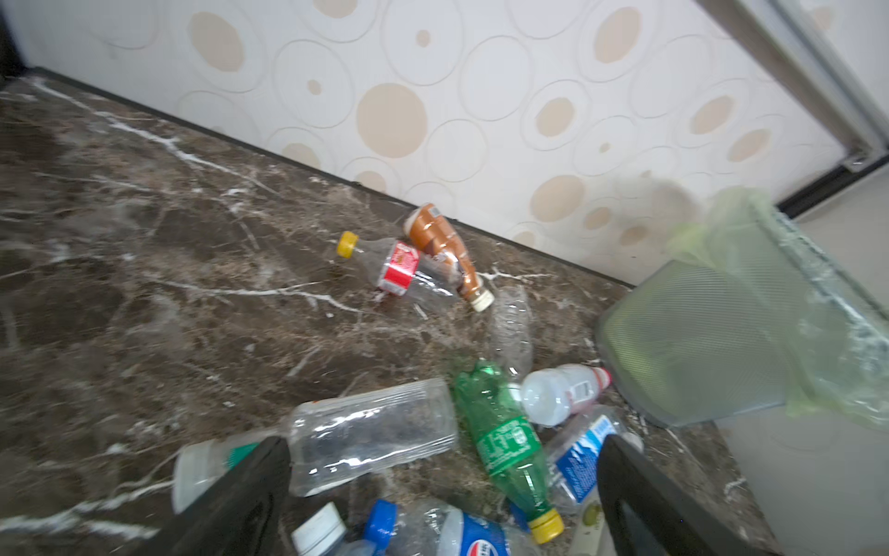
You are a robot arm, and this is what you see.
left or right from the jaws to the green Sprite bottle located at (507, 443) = right
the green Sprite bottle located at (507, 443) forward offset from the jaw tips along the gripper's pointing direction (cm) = 14.2
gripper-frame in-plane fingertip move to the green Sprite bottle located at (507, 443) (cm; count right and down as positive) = (6.7, 18.3)
